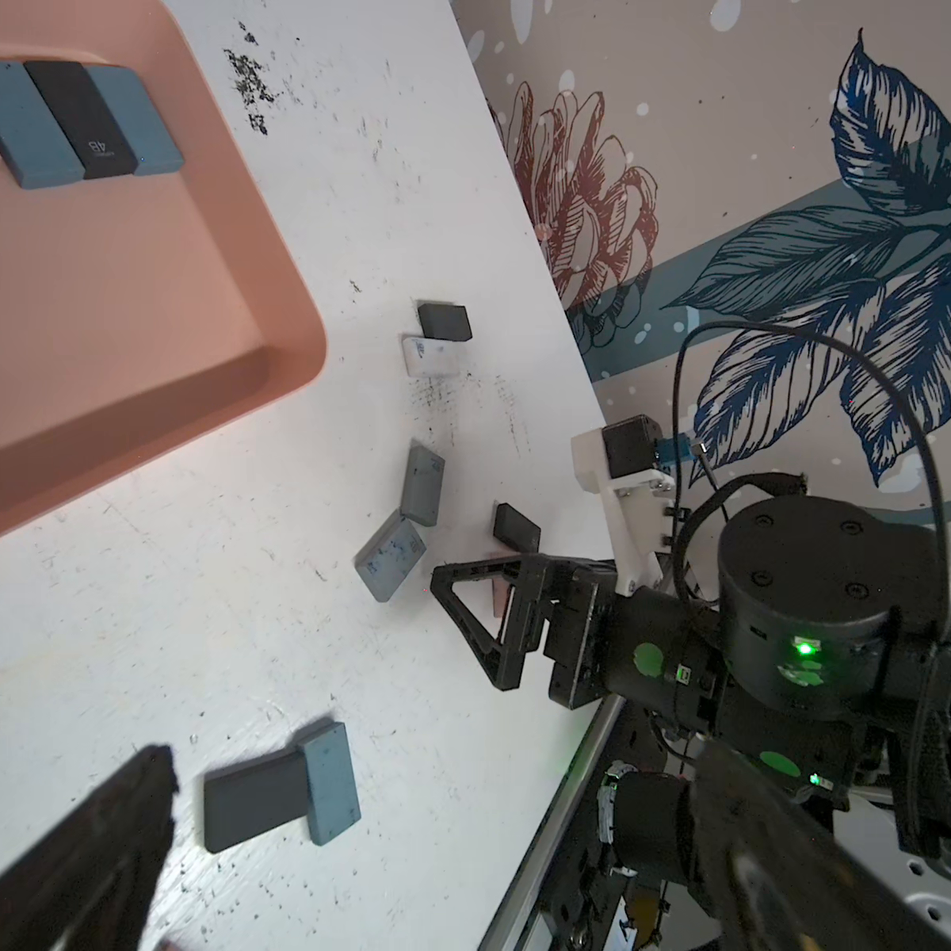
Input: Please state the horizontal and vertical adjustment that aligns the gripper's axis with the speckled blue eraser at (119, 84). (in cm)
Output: 14.6 cm left; 12.4 cm up
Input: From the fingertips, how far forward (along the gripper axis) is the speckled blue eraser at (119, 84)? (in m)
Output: 0.237 m
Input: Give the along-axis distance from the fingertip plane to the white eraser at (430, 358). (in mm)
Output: 304 mm
